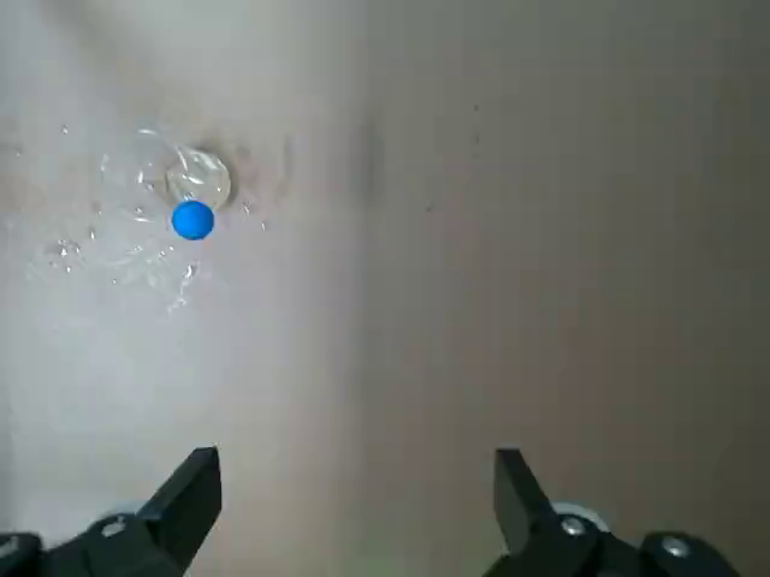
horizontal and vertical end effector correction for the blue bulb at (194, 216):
left: 153 millimeters, then up: 89 millimeters
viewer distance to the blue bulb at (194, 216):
388 millimeters
